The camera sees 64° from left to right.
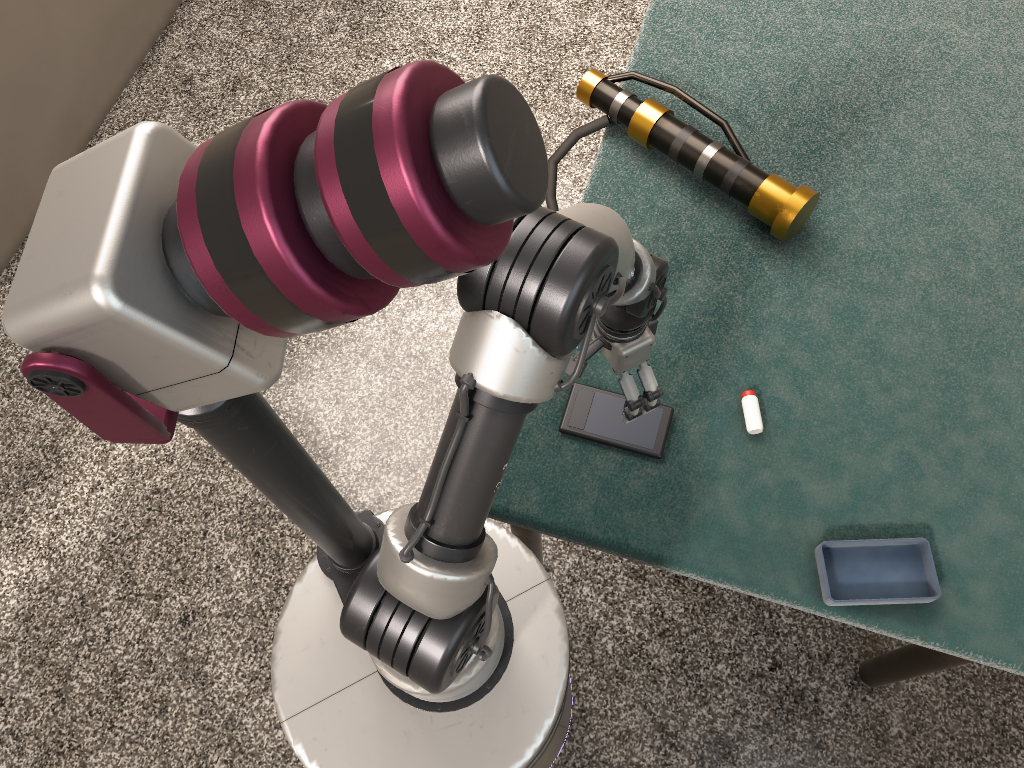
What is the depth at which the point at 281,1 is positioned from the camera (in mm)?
2869

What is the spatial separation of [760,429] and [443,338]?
3.706ft

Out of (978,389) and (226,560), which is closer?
(978,389)

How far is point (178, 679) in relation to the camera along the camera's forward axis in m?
1.924

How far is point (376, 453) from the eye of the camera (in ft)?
7.013

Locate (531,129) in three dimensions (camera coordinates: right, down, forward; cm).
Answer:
(0.8, -10.7, 34.7)

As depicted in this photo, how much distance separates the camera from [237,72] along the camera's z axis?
2.737 m

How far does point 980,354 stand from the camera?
1.385 metres

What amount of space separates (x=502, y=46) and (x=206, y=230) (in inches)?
102.26

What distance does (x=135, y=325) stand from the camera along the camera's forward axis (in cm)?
37.7

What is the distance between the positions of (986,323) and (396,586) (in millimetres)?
1177

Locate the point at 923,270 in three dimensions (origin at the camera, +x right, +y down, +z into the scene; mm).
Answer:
(727, -200, 1459)

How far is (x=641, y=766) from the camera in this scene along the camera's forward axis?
179.7 cm

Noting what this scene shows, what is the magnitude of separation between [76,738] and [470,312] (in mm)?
1799

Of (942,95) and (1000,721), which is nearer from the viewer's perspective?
(942,95)

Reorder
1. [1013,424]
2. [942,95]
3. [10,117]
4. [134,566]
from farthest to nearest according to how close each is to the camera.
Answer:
[10,117] > [134,566] > [942,95] > [1013,424]

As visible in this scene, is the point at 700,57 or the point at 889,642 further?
the point at 889,642

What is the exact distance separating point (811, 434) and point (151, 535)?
1601 millimetres

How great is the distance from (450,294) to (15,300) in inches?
76.81

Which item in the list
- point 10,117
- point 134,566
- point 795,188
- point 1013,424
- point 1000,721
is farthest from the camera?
point 10,117

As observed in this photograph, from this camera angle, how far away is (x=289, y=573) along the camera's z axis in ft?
6.615

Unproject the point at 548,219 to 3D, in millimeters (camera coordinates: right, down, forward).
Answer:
(27, -120, 601)

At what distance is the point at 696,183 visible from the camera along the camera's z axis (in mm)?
1564
